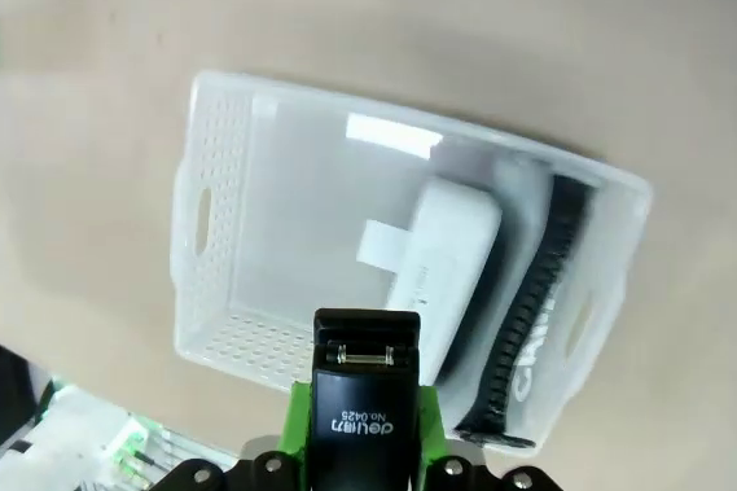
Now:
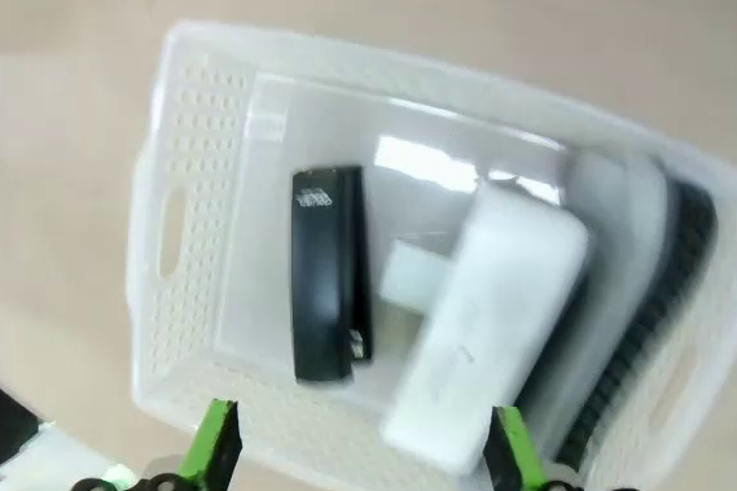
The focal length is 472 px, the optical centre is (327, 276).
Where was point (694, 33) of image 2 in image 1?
[589, 52]
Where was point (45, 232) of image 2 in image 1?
[76, 225]
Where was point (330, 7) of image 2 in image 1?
[308, 45]
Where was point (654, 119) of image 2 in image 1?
[552, 122]
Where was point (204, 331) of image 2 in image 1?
[223, 293]
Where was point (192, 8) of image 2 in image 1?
[197, 43]
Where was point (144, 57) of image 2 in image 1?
[159, 82]
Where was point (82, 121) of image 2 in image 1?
[106, 132]
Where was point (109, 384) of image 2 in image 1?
[139, 346]
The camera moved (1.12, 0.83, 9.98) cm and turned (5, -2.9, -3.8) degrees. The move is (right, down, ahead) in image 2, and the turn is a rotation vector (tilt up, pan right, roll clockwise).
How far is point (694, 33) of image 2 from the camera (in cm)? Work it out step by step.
In image 1: (589, 52)
Lens distortion: too large to triangulate
Depth: about 16.5 cm
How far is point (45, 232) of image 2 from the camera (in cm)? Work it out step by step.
In image 1: (76, 225)
Lens distortion: too large to triangulate
Depth: about 37.9 cm
